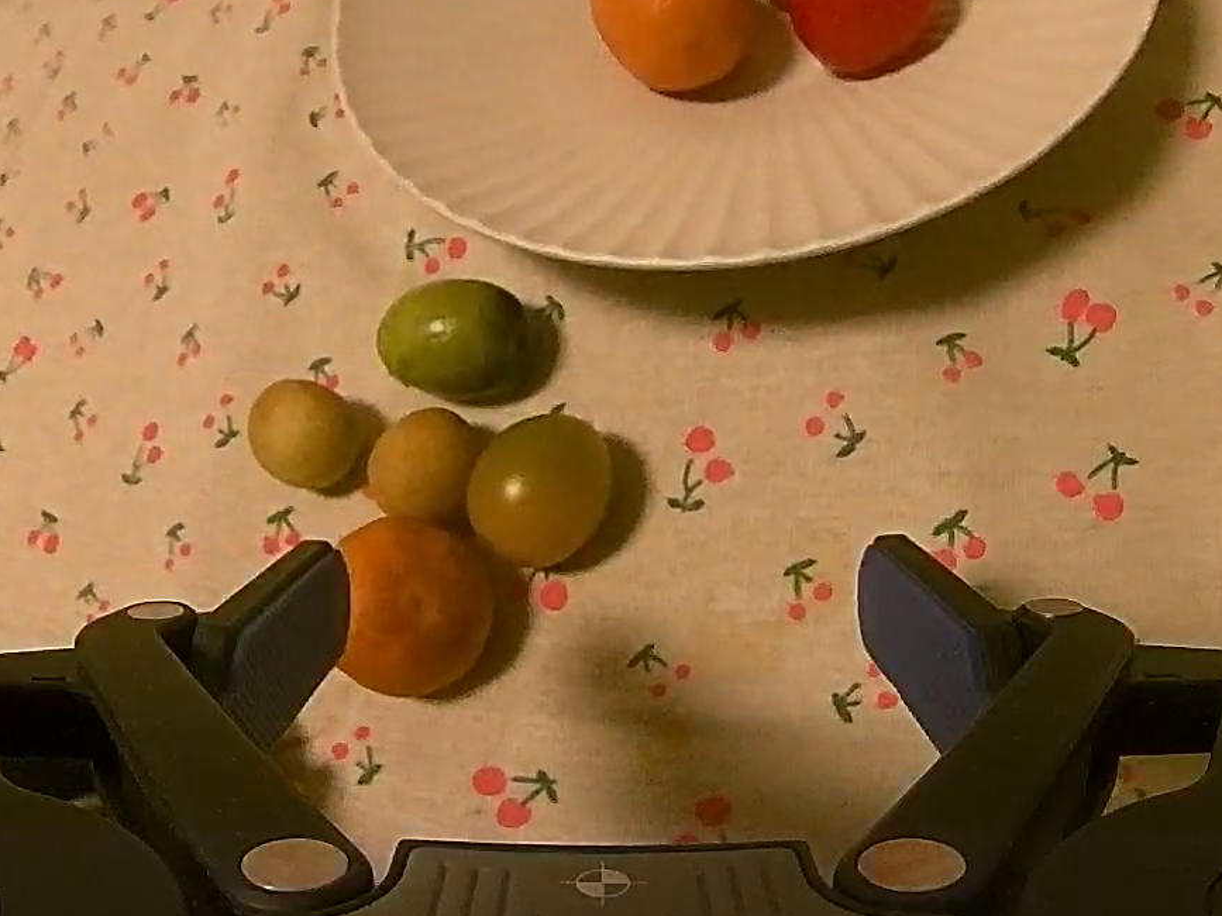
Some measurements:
Question: If the gripper is at the image centre, which way, right or left, must it move in the image to reach the orange fruit at 413,606?
Answer: left

Question: If detections are sorted by top-left-origin y in descending order, which comes first, the orange fruit at 413,606 or the green fruit at 455,340?
Answer: the orange fruit

Question: With the gripper at the image centre, which of its sides is less likely to bump the orange fruit at 413,606, left or right?
Answer: right

